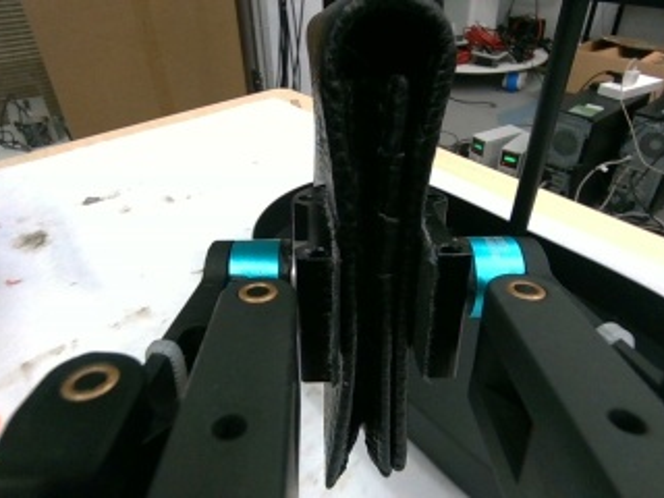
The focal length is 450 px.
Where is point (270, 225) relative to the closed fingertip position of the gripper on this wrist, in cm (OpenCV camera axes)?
(-5.4, -2.4, 22.6)

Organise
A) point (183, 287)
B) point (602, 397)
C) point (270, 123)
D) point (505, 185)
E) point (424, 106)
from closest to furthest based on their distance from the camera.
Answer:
point (602, 397), point (424, 106), point (183, 287), point (505, 185), point (270, 123)

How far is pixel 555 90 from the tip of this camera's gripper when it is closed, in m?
0.18

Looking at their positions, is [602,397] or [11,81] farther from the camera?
[11,81]

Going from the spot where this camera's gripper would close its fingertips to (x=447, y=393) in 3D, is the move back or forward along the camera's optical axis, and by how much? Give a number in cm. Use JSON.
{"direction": "forward", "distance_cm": 12.1}

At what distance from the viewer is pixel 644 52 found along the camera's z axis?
2.19 meters

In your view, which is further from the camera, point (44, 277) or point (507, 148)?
point (507, 148)

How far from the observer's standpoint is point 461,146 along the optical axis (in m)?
1.93

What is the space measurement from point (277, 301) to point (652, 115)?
67.10 inches

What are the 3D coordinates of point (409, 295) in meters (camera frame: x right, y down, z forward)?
(0.015, 0.009, 0.090)

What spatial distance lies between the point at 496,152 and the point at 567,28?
1622mm

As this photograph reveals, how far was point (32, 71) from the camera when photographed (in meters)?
2.13

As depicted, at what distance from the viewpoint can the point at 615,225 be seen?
38.1cm

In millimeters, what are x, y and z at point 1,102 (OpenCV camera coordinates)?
(-1525, -674, 2051)

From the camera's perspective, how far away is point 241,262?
9.0 cm

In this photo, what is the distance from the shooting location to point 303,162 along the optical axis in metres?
0.47

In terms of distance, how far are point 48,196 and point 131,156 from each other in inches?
3.85

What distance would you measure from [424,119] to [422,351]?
46 mm

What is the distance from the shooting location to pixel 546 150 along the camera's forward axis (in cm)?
25.1

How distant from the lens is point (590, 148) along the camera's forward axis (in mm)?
1397

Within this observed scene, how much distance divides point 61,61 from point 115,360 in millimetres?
1971

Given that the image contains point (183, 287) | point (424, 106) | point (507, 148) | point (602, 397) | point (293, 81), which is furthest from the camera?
point (507, 148)

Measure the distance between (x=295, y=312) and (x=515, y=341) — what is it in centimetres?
3.3

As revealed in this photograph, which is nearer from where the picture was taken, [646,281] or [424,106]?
[424,106]

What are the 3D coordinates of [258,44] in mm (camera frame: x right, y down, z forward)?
(-308, -856, 1878)

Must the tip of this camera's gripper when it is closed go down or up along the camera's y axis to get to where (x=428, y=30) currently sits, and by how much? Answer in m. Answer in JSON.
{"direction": "up", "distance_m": 0.040}

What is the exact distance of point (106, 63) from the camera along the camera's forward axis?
1676 millimetres
